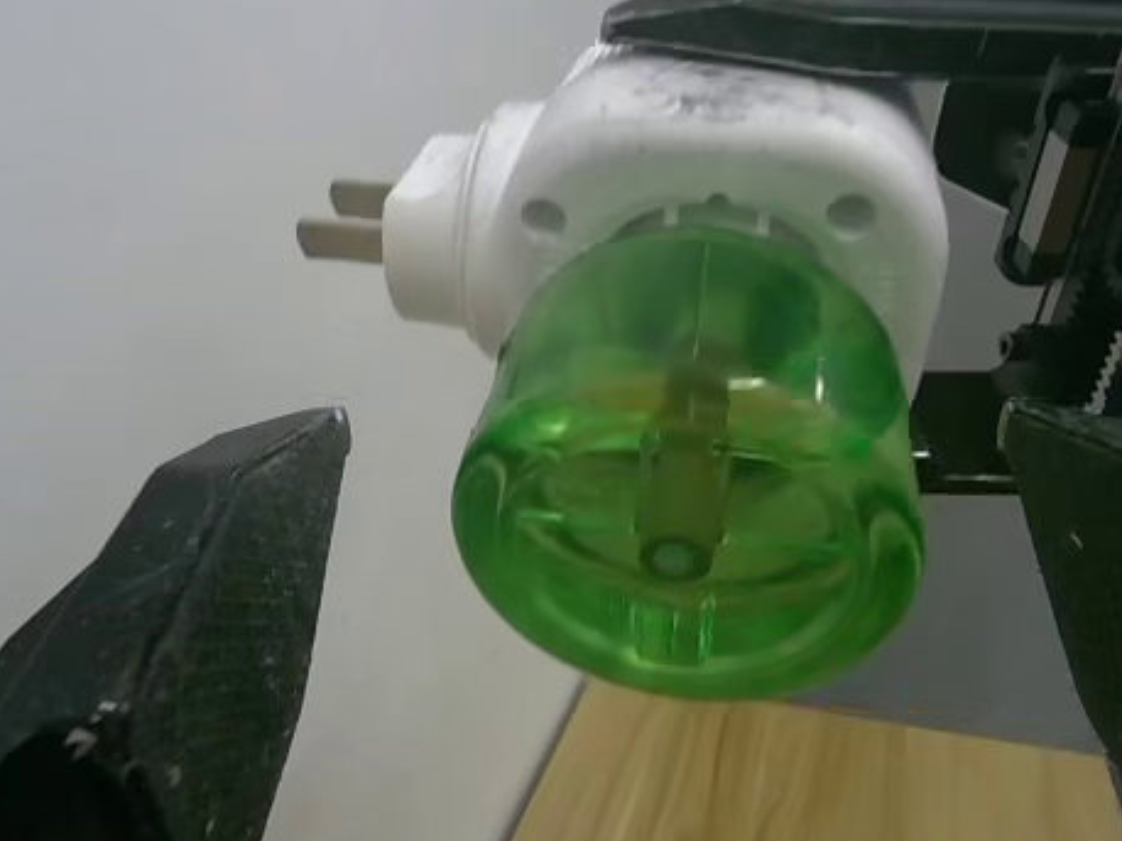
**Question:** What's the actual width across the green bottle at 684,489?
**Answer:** 4.2 cm

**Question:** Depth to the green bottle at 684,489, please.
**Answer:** 8.9 cm

